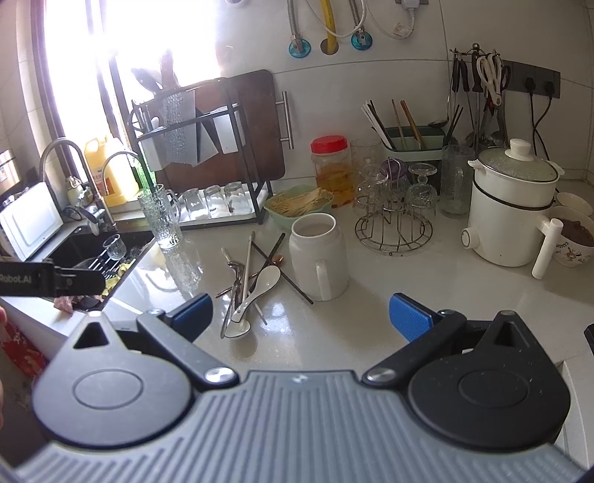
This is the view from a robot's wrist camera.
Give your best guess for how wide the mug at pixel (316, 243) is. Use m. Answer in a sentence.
A gripper closing on the mug at pixel (316, 243) needs an opening of about 0.09 m.
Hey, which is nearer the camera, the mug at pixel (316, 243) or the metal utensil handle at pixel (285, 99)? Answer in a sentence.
Of the mug at pixel (316, 243) and the metal utensil handle at pixel (285, 99), nearest the camera position is the mug.
